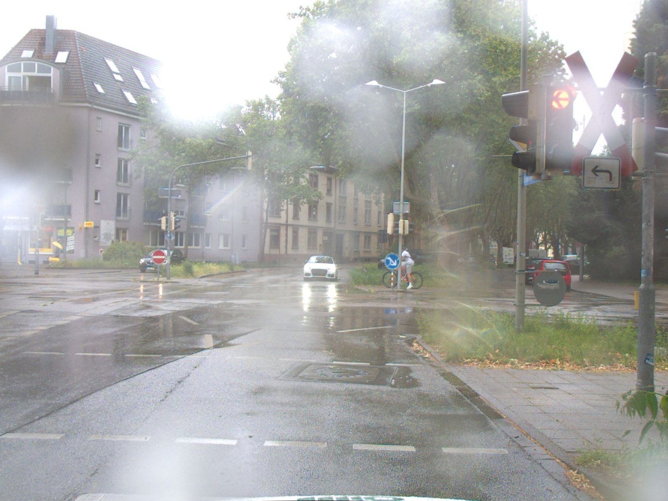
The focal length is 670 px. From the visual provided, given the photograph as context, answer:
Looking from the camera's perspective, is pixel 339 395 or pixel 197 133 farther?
pixel 197 133

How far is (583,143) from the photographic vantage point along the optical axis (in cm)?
708

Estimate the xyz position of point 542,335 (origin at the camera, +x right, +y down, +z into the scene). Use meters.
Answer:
(3.34, 1.30, 10.90)

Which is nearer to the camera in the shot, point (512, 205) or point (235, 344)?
point (512, 205)

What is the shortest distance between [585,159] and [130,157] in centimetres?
5335

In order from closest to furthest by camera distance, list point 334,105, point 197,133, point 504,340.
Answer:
point 504,340, point 334,105, point 197,133

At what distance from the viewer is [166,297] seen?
29.6 meters

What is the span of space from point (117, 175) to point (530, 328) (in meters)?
48.8

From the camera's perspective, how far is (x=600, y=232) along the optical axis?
4186 cm

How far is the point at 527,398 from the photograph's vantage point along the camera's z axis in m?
7.14

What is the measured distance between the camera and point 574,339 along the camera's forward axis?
10.6 metres

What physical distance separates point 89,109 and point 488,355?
162 ft

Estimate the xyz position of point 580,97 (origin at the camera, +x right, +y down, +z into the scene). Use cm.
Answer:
(258, -153, 713)

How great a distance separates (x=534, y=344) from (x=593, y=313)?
214cm

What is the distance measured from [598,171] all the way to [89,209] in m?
50.4

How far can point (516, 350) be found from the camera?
957 centimetres

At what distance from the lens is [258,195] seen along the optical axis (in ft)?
214

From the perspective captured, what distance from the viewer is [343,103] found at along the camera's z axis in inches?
1348

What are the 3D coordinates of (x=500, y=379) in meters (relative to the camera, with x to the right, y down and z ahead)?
(1.99, 1.47, 8.13)

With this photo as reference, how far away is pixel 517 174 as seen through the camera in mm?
7339

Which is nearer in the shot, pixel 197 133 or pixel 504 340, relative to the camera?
pixel 504 340

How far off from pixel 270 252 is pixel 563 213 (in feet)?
222

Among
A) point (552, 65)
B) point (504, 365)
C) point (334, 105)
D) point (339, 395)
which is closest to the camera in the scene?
point (552, 65)
